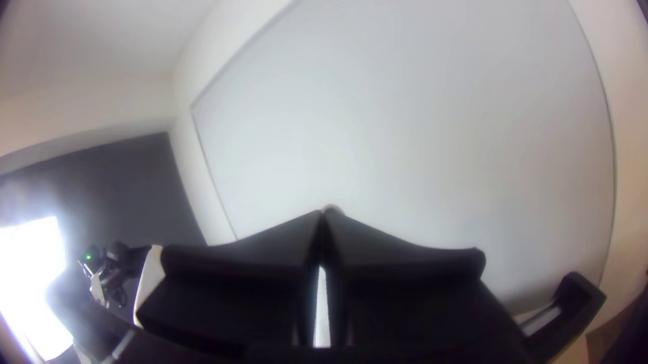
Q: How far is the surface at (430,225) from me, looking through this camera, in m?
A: 0.664 m
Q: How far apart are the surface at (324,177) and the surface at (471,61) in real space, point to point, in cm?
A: 62.4 cm
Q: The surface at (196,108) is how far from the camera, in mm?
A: 1241 mm
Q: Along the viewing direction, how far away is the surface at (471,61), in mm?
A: 500 mm
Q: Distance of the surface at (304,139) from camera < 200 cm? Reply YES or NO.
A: YES
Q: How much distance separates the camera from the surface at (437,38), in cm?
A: 53.3 cm
